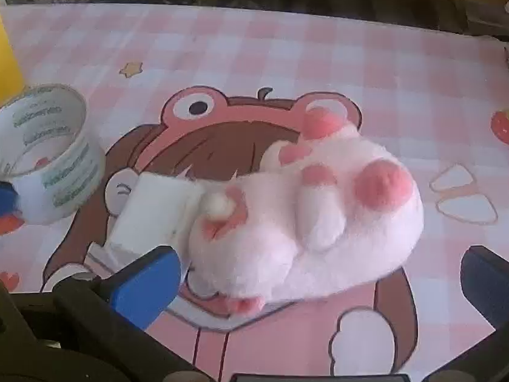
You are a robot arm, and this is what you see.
Operator: If the pink plush toy slid into the white charger block at (159, 214), which way would the white charger block at (159, 214) get knocked from the camera's view, left or right?
Robot: left
Operator: If this photo were flipped top-to-bottom, which side of the pink plush toy would the white charger block at (159, 214) be on: right or left?
Robot: left
